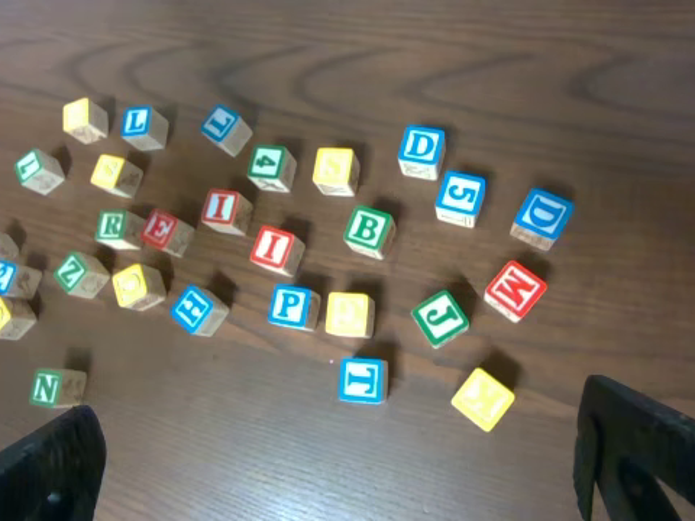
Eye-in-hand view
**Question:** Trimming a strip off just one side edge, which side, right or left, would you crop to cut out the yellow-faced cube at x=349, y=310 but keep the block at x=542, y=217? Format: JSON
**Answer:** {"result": "left"}

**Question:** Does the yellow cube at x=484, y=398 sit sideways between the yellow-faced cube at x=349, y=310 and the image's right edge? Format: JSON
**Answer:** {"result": "yes"}

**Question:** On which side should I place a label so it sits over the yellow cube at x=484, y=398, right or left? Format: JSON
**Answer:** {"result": "right"}

